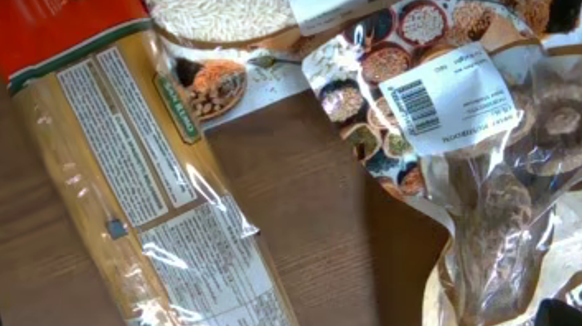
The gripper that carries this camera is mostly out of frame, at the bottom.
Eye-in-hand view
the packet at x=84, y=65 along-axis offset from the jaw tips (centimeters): 14
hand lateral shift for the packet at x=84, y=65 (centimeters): left 8
